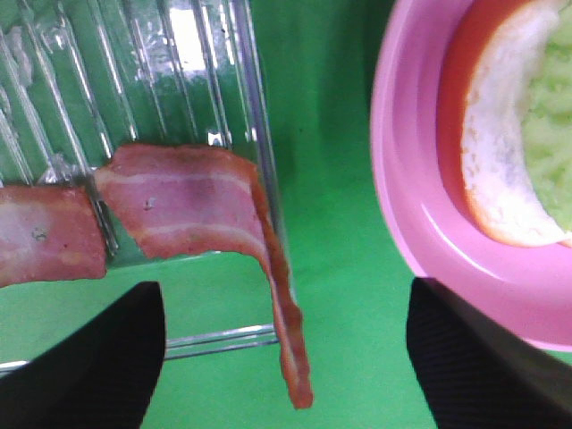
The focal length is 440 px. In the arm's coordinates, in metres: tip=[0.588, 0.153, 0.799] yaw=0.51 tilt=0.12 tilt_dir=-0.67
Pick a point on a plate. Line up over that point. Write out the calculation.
Plate: at (521, 286)
Where the gripper would land: (274, 197)
Error right in the image: about 0.105 m
Error up in the image: about -0.036 m
Image right, in the arm's axes = (cos(yaw), sin(yaw)) = (cos(0.51), sin(0.51)) = (0.873, 0.488)
Image up, in the arm's axes = (-sin(yaw), cos(yaw)) = (-0.488, 0.873)
Move = error right * image right + error up * image up = 0.105 * (0.873, 0.488) + (-0.036) * (-0.488, 0.873) = (0.109, 0.020) m
Target = tip + move = (0.588, 0.153) + (0.109, 0.020) = (0.697, 0.173) m
Length of the move = sqrt(0.109^2 + 0.020^2) = 0.111 m
Lined up before moving (within 0.02 m)? 0.111 >= 0.02, so no
